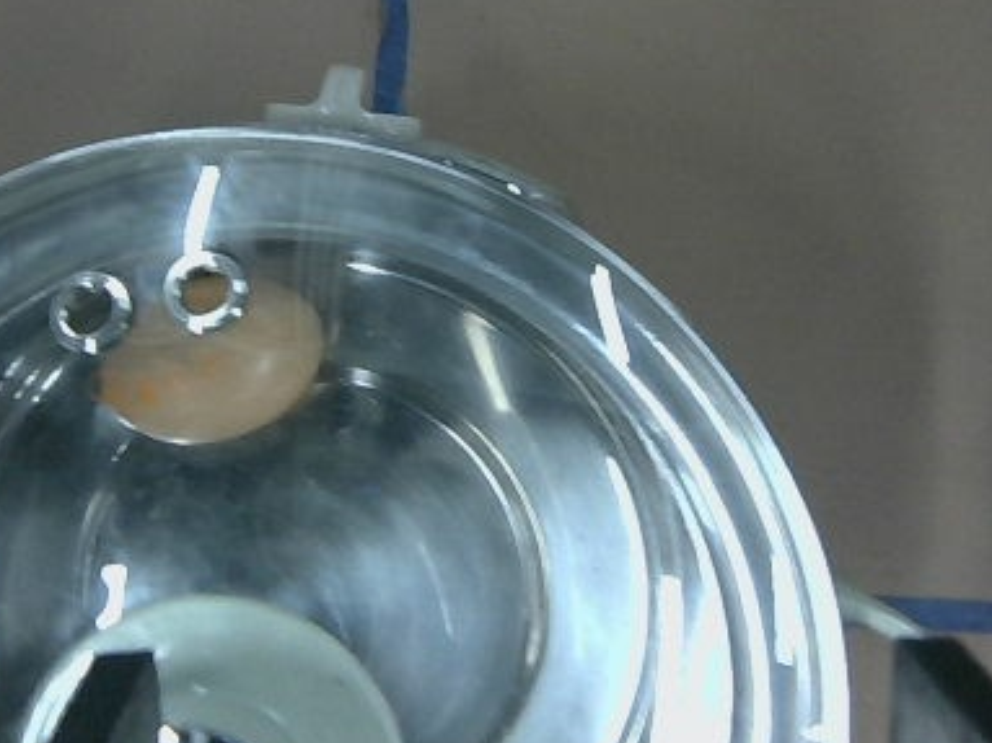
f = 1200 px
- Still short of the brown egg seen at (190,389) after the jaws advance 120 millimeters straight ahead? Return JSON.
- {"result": true}
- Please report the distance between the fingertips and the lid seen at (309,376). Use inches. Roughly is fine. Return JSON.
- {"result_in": 7}
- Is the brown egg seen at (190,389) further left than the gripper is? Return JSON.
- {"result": true}
